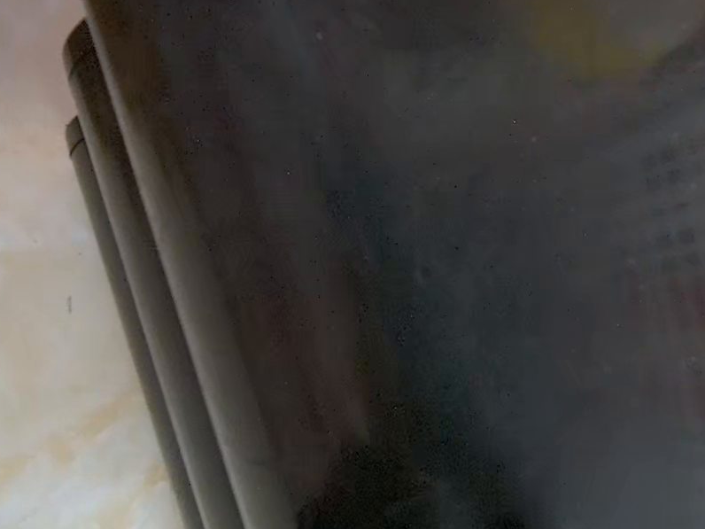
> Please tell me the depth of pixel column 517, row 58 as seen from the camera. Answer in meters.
It's about 0.123m away.
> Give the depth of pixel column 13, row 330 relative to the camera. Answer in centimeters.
Approximately 23.7cm.
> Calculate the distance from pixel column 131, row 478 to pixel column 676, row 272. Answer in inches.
8.2in
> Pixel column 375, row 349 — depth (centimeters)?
9.1cm from the camera.
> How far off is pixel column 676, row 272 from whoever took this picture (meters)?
I'd say 0.130m.
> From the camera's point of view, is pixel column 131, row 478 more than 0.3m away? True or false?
false
